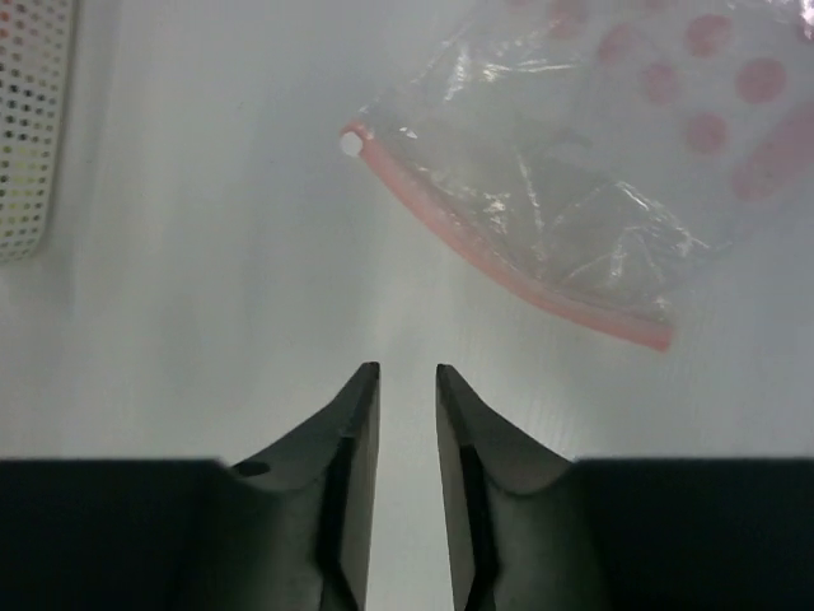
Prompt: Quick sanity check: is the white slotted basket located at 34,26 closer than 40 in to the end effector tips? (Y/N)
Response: Y

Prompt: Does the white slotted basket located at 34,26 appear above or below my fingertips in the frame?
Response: above

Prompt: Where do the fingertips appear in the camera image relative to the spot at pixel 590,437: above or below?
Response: above

